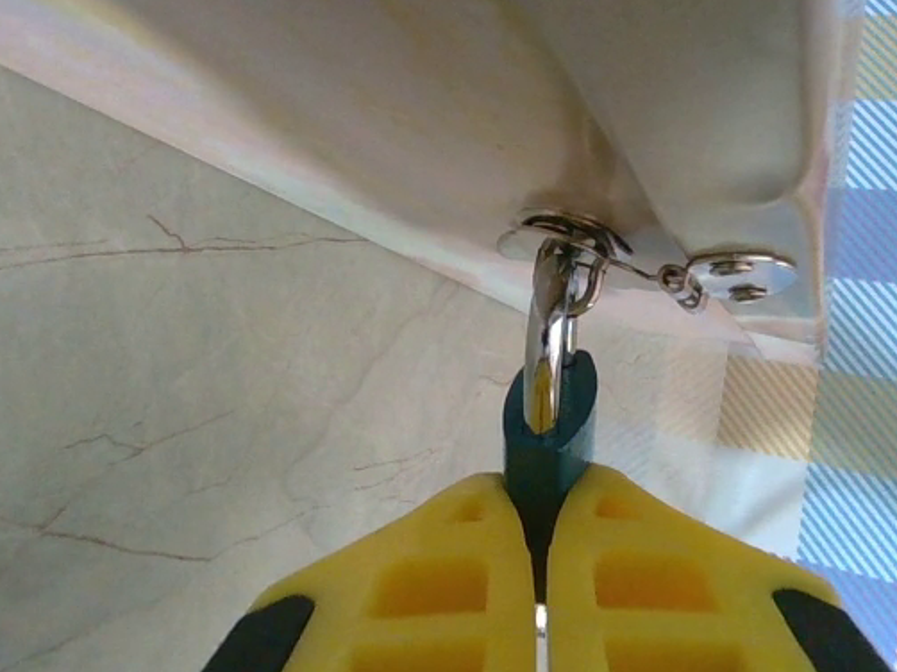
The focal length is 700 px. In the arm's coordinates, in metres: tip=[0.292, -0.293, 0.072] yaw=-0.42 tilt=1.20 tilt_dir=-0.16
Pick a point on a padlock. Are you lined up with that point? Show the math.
Padlock: at (553, 424)
Where the gripper would land if lowered vertically: (227, 444)
Error right in the image ~ -0.004 m
Error up in the image ~ 0.016 m
Image right, in the arm's axes = (cos(yaw), sin(yaw)) = (cos(-0.42), sin(-0.42)) = (0.913, -0.408)
Image up, in the arm's axes = (-sin(yaw), cos(yaw)) = (0.408, 0.913)
Move = error right * image right + error up * image up = -0.004 * (0.913, -0.408) + 0.016 * (0.408, 0.913) = (0.003, 0.016) m
New position = tip + move = (0.292, -0.293) + (0.003, 0.016) = (0.295, -0.277) m
Length of the move = sqrt(0.003**2 + 0.016**2) = 0.016 m
Lined up (within 0.02 m)? 0.016 < 0.02, so yes
